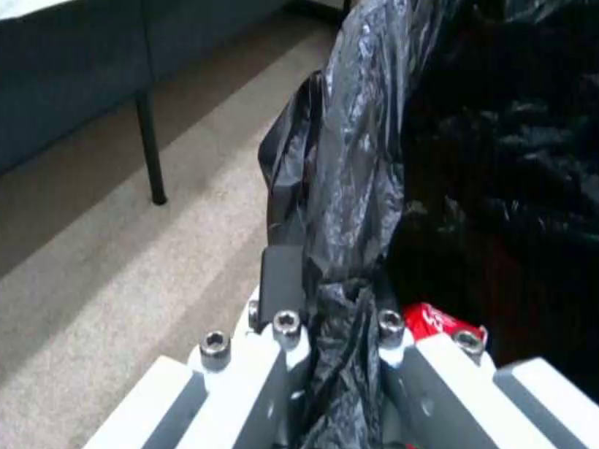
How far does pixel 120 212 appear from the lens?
0.648 m

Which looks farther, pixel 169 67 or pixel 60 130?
pixel 169 67

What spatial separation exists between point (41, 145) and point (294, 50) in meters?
0.913

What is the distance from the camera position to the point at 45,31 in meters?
0.390

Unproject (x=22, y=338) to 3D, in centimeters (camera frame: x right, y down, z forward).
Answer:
(-39.1, 12.0, 47.3)

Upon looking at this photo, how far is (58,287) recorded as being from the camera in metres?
0.531

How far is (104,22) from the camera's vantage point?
0.452m

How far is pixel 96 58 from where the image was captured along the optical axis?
18.10 inches

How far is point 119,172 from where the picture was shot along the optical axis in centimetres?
71.8

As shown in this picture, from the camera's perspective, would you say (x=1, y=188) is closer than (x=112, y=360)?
No

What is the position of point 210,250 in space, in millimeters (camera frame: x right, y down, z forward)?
(-158, 35, 618)

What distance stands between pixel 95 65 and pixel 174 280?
26.1cm

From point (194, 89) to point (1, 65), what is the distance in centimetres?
62.4

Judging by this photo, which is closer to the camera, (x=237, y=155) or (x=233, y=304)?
(x=233, y=304)

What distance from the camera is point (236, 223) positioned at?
0.669 metres

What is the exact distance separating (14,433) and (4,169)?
0.780ft

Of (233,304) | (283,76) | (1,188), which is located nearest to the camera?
(233,304)

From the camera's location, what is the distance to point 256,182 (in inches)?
29.58

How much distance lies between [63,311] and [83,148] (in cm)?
35.2

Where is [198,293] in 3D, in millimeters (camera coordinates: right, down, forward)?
(-163, 83, 559)

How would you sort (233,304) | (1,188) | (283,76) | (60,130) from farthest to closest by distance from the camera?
(283,76), (1,188), (233,304), (60,130)

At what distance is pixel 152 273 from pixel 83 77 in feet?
0.789

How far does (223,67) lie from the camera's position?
1069 mm
